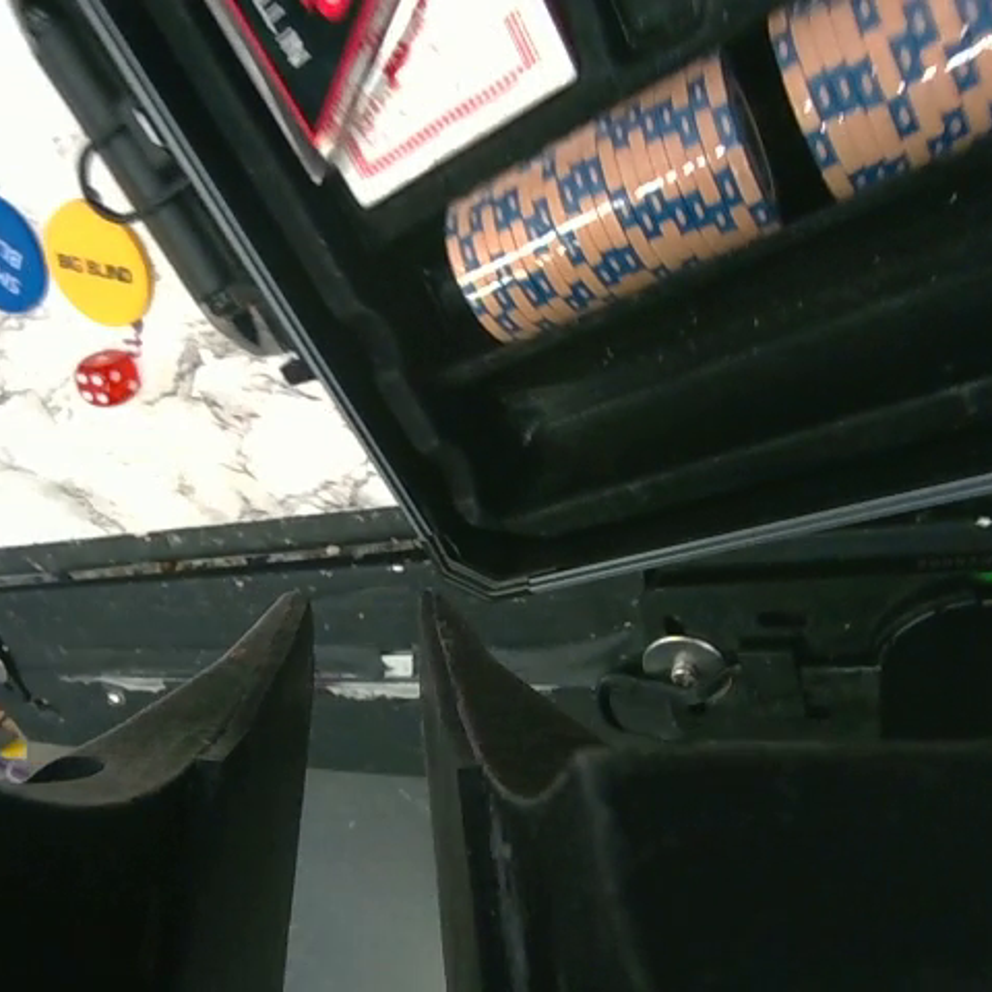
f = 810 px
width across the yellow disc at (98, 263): 0.05 m.
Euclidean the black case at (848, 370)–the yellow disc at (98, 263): 0.25 m.
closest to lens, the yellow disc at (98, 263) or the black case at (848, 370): The black case.
